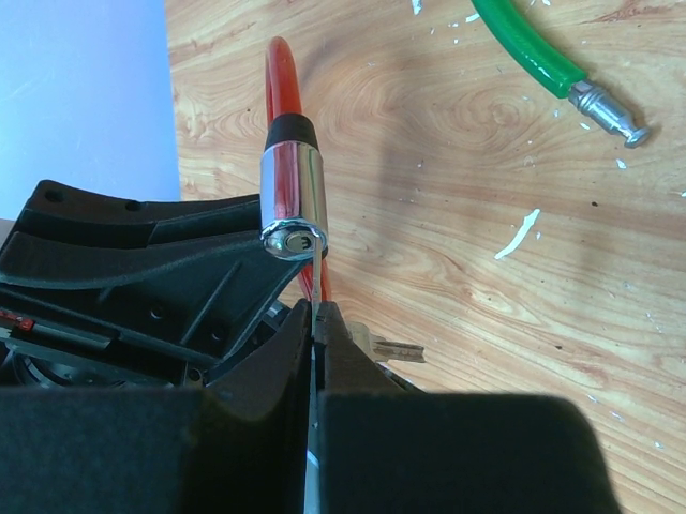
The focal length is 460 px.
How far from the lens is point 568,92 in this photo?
0.178 m

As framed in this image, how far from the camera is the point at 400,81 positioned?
264 mm

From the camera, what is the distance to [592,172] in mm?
184

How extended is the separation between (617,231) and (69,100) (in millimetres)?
660

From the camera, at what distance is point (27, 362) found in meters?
0.217

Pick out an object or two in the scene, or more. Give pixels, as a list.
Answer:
- thin blade (316, 281)

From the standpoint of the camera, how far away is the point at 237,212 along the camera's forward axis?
0.630ft

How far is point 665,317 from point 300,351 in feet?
0.480

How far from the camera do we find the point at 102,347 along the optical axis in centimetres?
19.1

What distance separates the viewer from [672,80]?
15.7cm

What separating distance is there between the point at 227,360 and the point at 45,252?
0.090 metres

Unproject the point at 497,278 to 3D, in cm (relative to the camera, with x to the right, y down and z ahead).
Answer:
(7.7, 1.1, 23.0)

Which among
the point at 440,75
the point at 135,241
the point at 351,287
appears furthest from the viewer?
the point at 351,287

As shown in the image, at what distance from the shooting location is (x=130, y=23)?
615 mm

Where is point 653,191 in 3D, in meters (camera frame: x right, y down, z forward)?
(0.113, -0.024, 0.167)

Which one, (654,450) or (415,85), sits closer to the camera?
(654,450)

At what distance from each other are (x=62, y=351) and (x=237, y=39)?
348mm

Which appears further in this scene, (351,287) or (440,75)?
(351,287)
